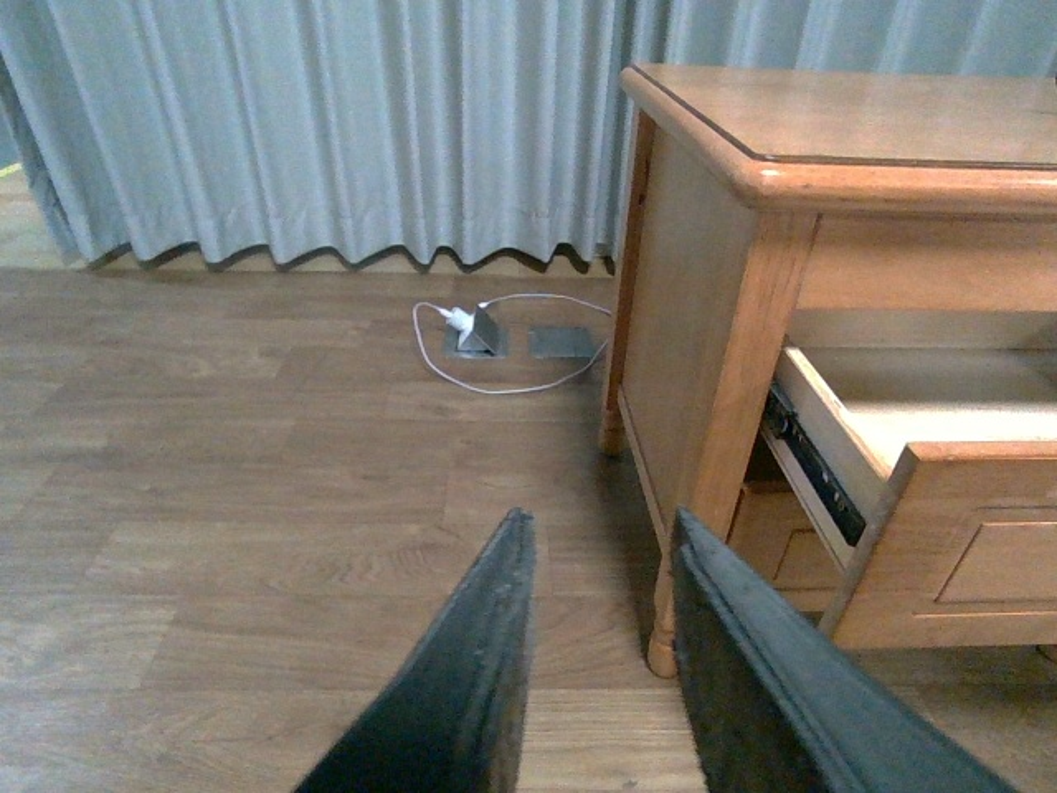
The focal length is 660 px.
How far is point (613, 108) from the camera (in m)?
1.340
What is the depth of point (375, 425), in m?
1.017
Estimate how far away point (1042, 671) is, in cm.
68.3
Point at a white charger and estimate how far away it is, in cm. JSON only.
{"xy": [471, 324], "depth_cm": 122.3}
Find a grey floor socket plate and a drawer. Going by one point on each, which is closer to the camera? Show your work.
Grey floor socket plate: pixel (567, 341), depth ~ 125.8 cm
Drawer: pixel (925, 451), depth ~ 29.5 cm
Comparison: 29.5 < 125.8
Closer to the camera: drawer
